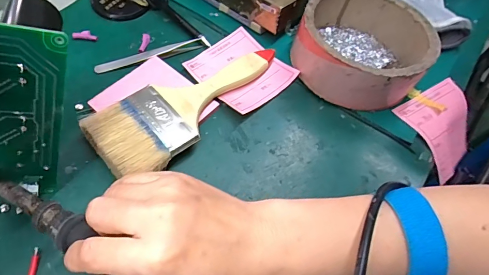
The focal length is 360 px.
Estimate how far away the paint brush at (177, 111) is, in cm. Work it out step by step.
Edge pixels: (91, 147), (274, 53)
Real span across the view ≈ 18.5 cm
Span in pixels = √((274 − 91)² + (147 − 53)²) = 206 px
Distance from the camera = focal length × real span / span in pixels = 360 × 18.5 / 206 = 32.3 cm
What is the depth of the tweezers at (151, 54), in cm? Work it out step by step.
Edge pixels: (93, 70), (206, 41)
Real span across the view ≈ 11.8 cm
Span in pixels = √((206 − 93)² + (70 − 41)²) = 117 px
Distance from the camera = focal length × real span / span in pixels = 360 × 11.8 / 117 = 36.3 cm
